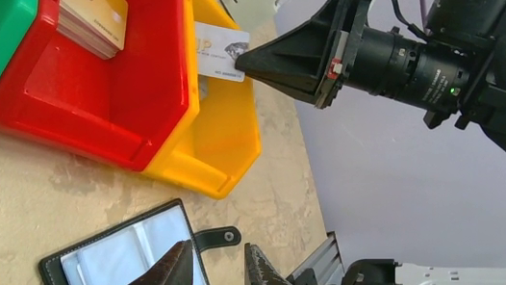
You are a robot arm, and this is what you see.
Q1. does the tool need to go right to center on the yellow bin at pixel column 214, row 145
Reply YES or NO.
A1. NO

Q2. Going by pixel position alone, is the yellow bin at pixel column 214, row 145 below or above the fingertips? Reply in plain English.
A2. In the image, the yellow bin at pixel column 214, row 145 is above the fingertips.

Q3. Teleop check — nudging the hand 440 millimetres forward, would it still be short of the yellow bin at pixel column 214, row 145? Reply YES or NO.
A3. NO

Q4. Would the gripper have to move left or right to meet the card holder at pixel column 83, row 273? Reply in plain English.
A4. Horizontally, the card holder at pixel column 83, row 273 is offset from the gripper to the left.

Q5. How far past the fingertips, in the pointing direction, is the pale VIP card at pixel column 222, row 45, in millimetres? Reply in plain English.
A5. The axial distance from the jaws to the pale VIP card at pixel column 222, row 45 is 261 millimetres.

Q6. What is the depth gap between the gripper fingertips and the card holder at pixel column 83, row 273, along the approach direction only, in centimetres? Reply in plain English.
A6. For the fingertips to be even with the card holder at pixel column 83, row 273, the arm must advance 4.5 centimetres.

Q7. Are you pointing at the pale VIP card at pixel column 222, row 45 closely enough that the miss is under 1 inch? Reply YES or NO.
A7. NO

